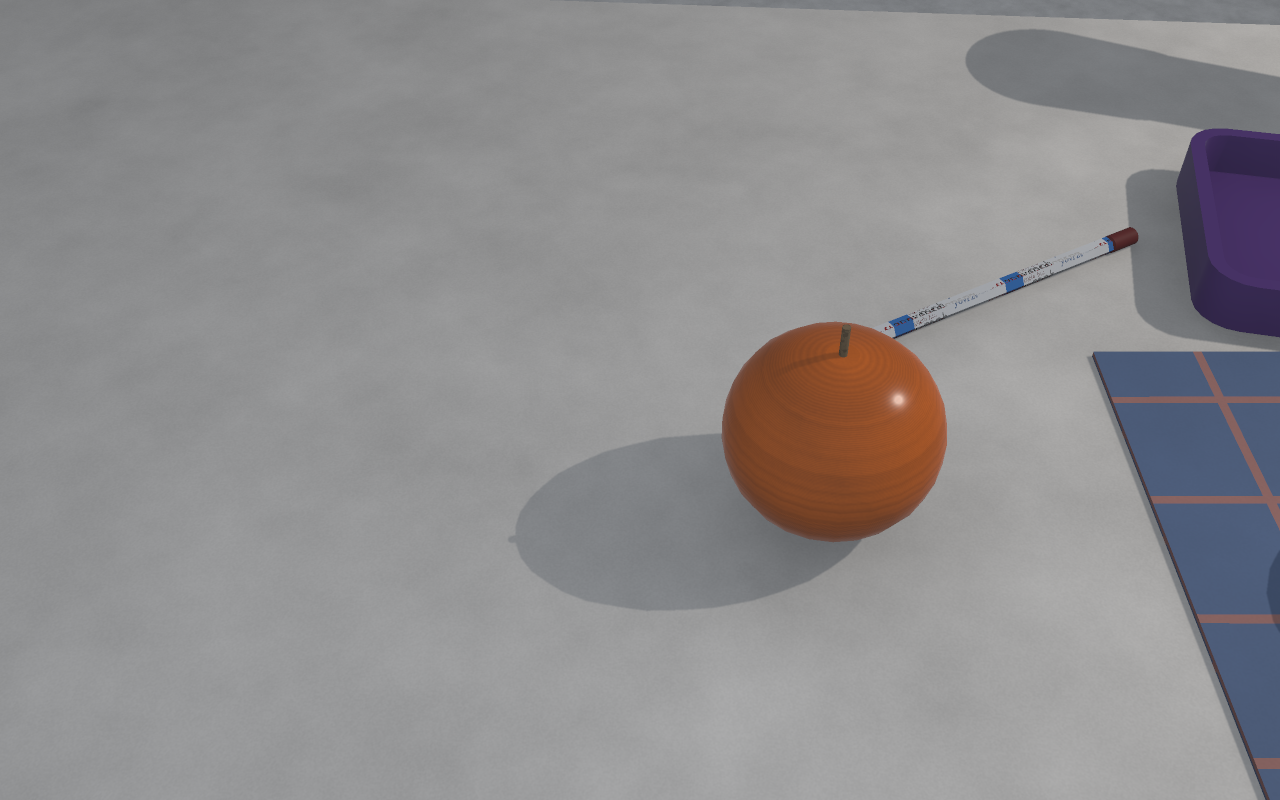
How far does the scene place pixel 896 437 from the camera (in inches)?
12.84

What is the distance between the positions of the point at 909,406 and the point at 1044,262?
15.9cm

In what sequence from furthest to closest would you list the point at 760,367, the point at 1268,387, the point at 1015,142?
the point at 1015,142 → the point at 1268,387 → the point at 760,367

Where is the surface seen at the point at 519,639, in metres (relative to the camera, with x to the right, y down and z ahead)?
(-0.035, 0.069, 0.341)

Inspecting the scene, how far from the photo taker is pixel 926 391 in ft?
1.106

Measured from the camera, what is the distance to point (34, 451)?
15.75 inches

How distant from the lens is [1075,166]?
20.27 inches

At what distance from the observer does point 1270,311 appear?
421mm

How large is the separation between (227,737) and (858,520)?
0.603 ft

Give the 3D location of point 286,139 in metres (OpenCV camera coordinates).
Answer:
(-0.163, -0.120, 0.543)

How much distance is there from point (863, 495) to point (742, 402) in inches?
1.72

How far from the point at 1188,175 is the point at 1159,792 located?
27.6 centimetres

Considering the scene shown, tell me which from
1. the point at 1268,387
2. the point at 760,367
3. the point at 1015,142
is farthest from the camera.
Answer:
the point at 1015,142

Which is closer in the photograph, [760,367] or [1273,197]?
[760,367]

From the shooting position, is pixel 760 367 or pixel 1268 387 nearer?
pixel 760 367

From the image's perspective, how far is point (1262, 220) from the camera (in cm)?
47.5

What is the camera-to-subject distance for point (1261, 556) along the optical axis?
14.00 inches

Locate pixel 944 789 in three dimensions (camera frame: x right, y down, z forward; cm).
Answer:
(7.9, 10.1, 30.5)

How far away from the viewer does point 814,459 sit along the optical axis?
32.6cm

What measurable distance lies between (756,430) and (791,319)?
117 mm

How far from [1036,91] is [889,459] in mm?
311

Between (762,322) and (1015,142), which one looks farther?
(1015,142)

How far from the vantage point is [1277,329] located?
0.426 metres
